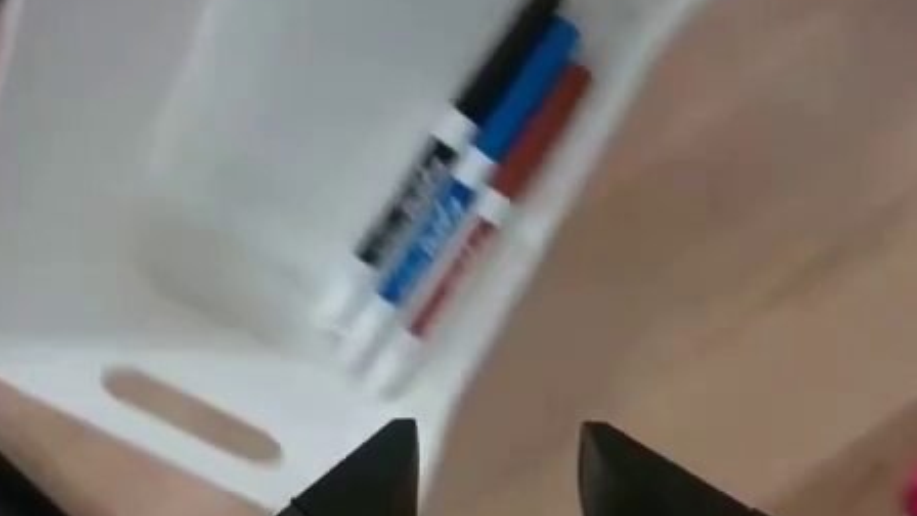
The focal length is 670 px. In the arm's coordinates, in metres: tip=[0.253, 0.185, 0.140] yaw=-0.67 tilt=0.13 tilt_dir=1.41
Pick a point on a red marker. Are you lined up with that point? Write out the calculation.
Red marker: pixel (547, 127)
Where the gripper would land: (502, 307)
Gap right in the image ≈ 0.014 m
Gap up in the image ≈ 0.062 m
Image right, in the arm's axes = (cos(yaw), sin(yaw)) = (cos(-0.67), sin(-0.67)) = (0.784, -0.621)
Image up, in the arm's axes = (-sin(yaw), cos(yaw)) = (0.621, 0.784)
Move = gap right · image right + gap up · image up = 0.014 · (0.784, -0.621) + 0.062 · (0.621, 0.784) = (0.049, 0.040) m
Target = tip + move = (0.253, 0.185) + (0.049, 0.040) = (0.302, 0.225) m
Distance to move = √(0.049² + 0.040²) = 0.063 m
Lined up (within 0.02 m)? 0.063 ≥ 0.02, so no
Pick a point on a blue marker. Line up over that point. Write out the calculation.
Blue marker: pixel (551, 56)
Where the gripper would land: (502, 307)
Gap right in the image ≈ 0.014 m
Gap up in the image ≈ 0.082 m
Image right, in the arm's axes = (cos(yaw), sin(yaw)) = (cos(-0.67), sin(-0.67)) = (0.784, -0.621)
Image up, in the arm's axes = (-sin(yaw), cos(yaw)) = (0.621, 0.784)
Move = gap right · image right + gap up · image up = 0.014 · (0.784, -0.621) + 0.082 · (0.621, 0.784) = (0.062, 0.056) m
Target = tip + move = (0.253, 0.185) + (0.062, 0.056) = (0.315, 0.241) m
Distance to move = √(0.062² + 0.056²) = 0.084 m
Lined up already (within 0.02 m)? 0.084 ≥ 0.02, so no
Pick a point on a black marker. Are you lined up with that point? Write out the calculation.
Black marker: pixel (482, 93)
Where the gripper would land: (502, 307)
Gap right in the image ≈ -0.007 m
Gap up in the image ≈ 0.072 m
Image right, in the arm's axes = (cos(yaw), sin(yaw)) = (cos(-0.67), sin(-0.67)) = (0.784, -0.621)
Image up, in the arm's axes = (-sin(yaw), cos(yaw)) = (0.621, 0.784)
Move = gap right · image right + gap up · image up = -0.007 · (0.784, -0.621) + 0.072 · (0.621, 0.784) = (0.039, 0.061) m
Target = tip + move = (0.253, 0.185) + (0.039, 0.061) = (0.292, 0.246) m
Distance to move = √(0.039² + 0.061²) = 0.072 m
Lined up (within 0.02 m)? 0.072 ≥ 0.02, so no
